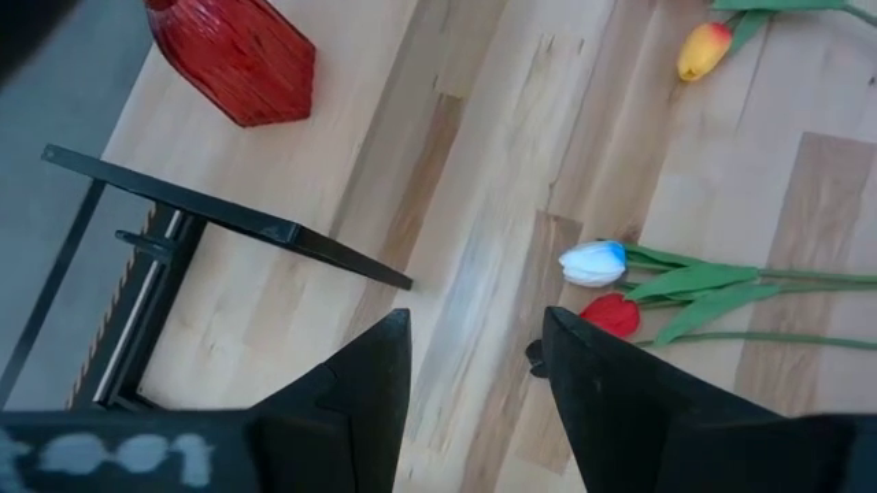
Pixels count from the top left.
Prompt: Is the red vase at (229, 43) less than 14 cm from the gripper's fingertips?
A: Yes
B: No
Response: B

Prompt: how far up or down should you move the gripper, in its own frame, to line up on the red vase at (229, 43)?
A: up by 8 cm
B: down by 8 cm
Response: A

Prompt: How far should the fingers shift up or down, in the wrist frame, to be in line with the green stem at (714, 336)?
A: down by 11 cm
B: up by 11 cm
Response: A

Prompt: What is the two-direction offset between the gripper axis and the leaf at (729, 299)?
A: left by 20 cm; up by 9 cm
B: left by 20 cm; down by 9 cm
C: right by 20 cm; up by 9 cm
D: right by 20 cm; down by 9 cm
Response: D

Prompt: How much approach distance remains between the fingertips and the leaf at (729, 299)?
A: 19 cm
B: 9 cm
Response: A

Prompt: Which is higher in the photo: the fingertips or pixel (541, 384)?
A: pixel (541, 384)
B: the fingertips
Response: B

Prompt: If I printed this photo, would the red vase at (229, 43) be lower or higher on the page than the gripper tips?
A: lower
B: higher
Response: B

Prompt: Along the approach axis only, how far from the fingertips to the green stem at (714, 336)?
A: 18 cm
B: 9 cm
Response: A

